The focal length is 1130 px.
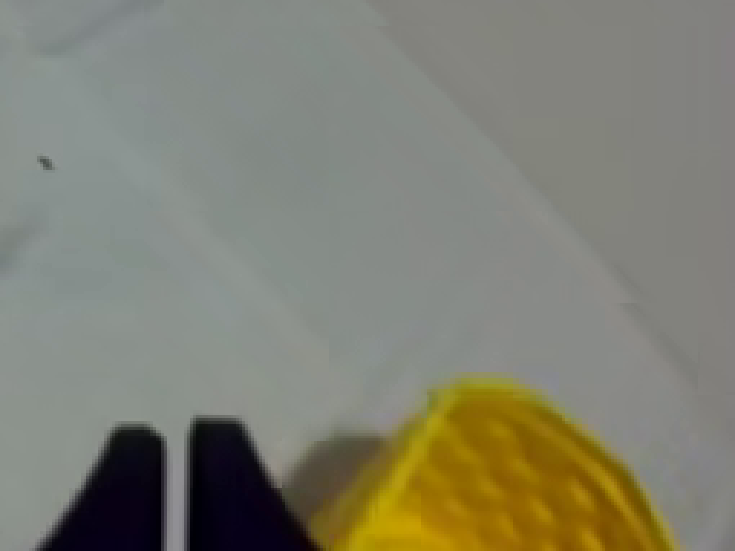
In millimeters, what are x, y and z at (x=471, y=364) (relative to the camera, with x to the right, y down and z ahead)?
(53, 45, 567)

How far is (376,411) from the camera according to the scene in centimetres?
51.8

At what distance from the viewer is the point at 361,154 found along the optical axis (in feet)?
1.916

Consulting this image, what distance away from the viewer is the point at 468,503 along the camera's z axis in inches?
18.88

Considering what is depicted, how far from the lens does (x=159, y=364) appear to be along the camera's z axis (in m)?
0.461

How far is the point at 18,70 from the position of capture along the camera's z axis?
0.480 metres

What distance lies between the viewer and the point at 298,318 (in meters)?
0.513

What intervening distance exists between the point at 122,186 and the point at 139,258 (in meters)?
0.036

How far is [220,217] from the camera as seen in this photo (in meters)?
0.511

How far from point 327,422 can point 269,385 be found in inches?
1.28

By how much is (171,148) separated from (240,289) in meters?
0.074

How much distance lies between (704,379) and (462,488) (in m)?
0.256

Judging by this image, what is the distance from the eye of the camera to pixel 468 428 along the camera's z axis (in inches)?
17.33

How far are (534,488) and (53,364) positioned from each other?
205 millimetres

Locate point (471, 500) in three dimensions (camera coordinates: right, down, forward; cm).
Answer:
(4.6, 9.7, 47.7)

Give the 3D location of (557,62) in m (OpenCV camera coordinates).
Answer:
(0.107, -0.117, 0.613)

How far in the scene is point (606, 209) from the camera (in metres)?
0.644

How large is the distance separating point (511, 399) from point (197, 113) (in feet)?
0.699
